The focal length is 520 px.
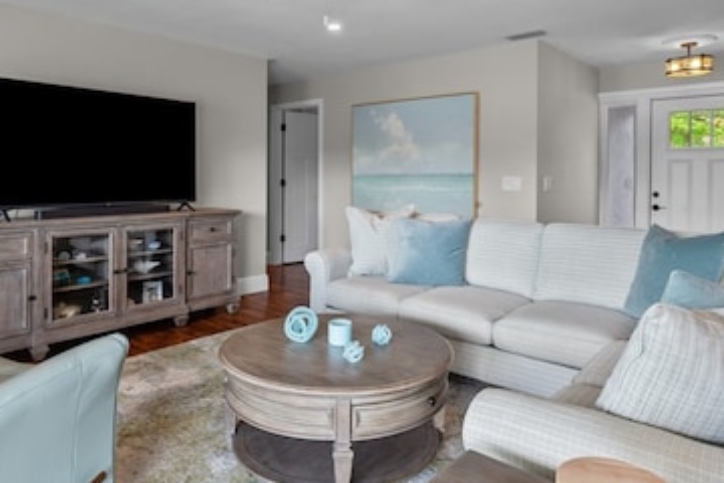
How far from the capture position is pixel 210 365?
321 centimetres

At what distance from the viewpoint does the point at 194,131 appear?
428 centimetres

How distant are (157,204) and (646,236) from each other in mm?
3442

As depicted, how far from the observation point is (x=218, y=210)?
4312mm

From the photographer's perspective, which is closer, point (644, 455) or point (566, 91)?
point (644, 455)

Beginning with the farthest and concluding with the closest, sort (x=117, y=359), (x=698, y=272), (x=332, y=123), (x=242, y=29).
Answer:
(x=332, y=123), (x=242, y=29), (x=698, y=272), (x=117, y=359)

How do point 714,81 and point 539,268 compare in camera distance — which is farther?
point 714,81

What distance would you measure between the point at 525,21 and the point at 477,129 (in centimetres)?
125

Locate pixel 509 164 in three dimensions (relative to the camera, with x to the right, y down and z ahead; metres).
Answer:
(1.37, -0.74, 4.78)

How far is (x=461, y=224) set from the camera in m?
3.32

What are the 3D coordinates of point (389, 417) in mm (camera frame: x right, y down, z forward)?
(94, 594, 1910)

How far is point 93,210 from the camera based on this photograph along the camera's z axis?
12.4 ft

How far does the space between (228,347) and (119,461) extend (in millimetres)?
605

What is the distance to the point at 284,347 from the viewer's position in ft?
7.23

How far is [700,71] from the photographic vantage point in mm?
4252

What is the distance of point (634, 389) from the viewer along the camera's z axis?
4.07 feet

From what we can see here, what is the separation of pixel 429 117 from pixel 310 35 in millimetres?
1584

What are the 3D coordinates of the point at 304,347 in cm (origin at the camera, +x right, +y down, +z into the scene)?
(-24, 42, 222)

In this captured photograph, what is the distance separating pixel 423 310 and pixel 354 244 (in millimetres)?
846

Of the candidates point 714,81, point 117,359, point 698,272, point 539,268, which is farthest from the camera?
point 714,81

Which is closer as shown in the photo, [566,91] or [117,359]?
[117,359]

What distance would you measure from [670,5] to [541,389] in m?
2.74

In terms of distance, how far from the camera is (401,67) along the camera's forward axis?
5.31 metres
